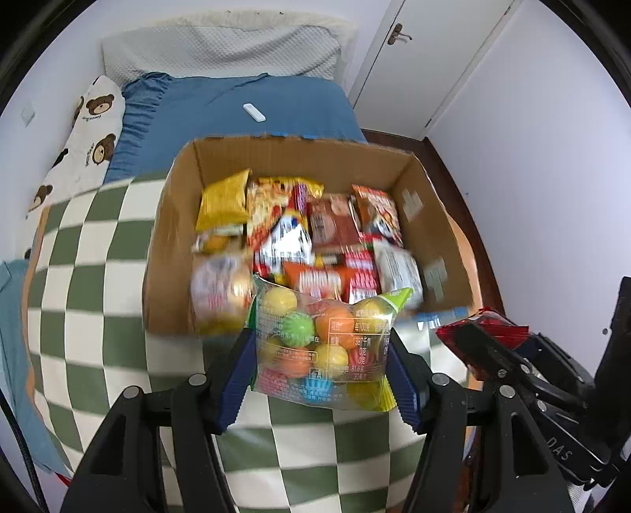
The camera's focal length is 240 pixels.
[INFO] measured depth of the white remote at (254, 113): 0.96 meters
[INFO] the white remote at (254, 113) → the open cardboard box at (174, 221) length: 0.99 meters
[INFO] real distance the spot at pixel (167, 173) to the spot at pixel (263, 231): 0.24 meters
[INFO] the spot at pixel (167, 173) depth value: 0.35 meters
